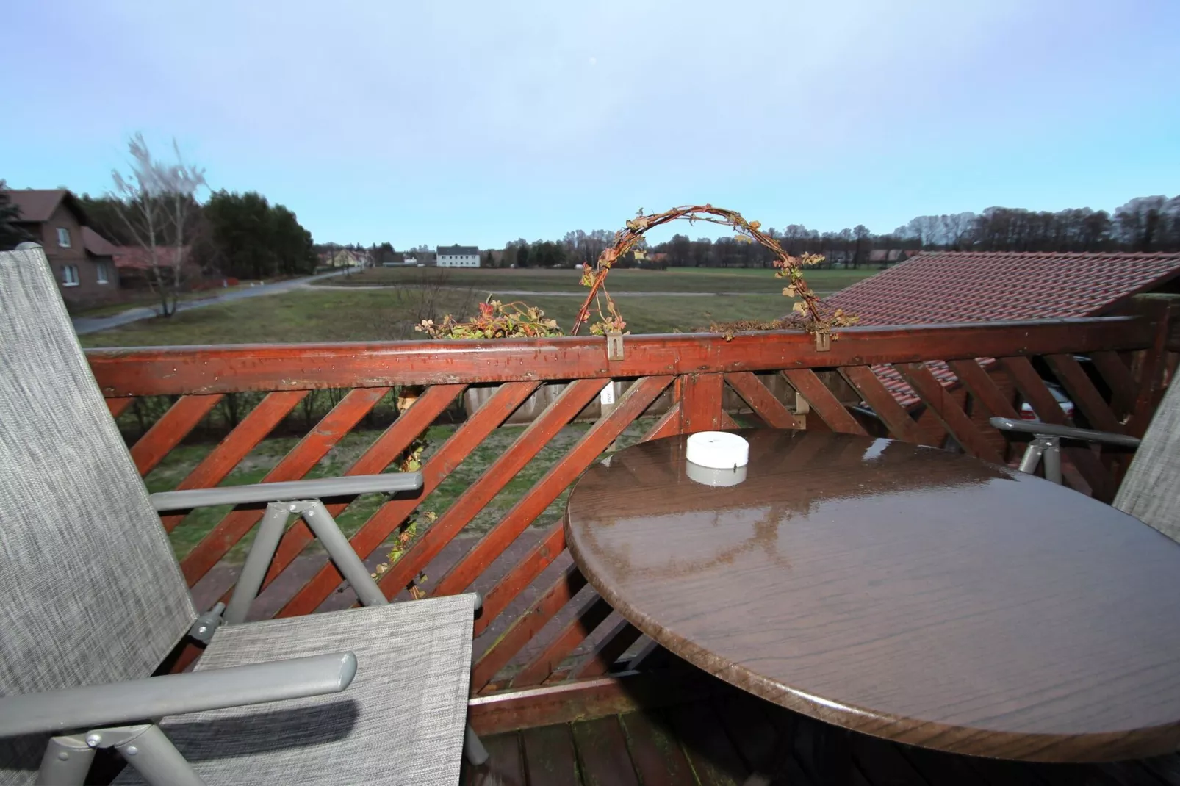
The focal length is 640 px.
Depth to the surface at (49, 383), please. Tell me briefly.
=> It's roughly 808 mm from the lens.
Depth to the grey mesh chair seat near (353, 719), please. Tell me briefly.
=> It's roughly 789 mm from the lens.
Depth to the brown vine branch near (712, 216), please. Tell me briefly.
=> It's roughly 1103 mm from the lens.
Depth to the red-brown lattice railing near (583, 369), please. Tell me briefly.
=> It's roughly 1032 mm from the lens.
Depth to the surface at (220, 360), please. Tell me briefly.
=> It's roughly 922 mm from the lens.
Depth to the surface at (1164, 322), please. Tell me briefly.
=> It's roughly 1385 mm from the lens.
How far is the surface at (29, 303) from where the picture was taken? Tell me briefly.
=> About 812 mm from the camera.
